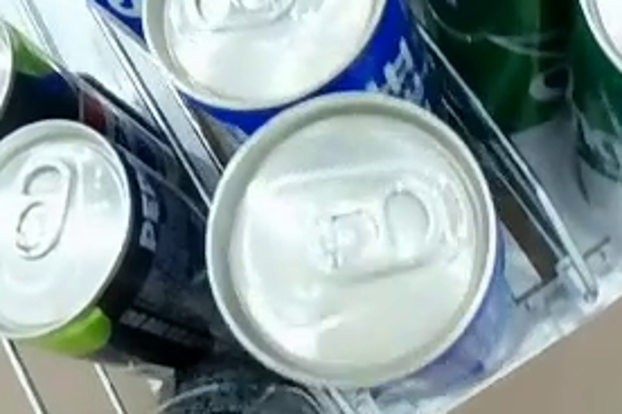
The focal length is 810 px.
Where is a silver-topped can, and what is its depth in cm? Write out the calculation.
Location: (357, 239)
Edges: (208, 245), (503, 245)
Apparent size = 503 − 208 = 295 px
Actual size ≈ 5.2 cm
Distance = focal length × actual size / apparent size = 810 × 5.2 / 295 = 14.3 cm
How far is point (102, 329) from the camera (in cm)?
18.8
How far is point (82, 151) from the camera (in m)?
0.19
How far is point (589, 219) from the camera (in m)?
0.24
